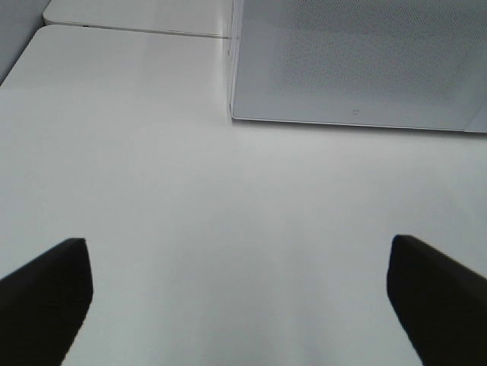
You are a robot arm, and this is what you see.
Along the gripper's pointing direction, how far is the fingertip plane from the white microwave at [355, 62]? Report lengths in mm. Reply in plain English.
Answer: Only counting the approach direction, the white microwave at [355, 62] is forward of the fingertip plane by 371 mm.
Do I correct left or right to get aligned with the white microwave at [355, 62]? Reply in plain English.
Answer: With the gripper as reference, the white microwave at [355, 62] sits to the right.
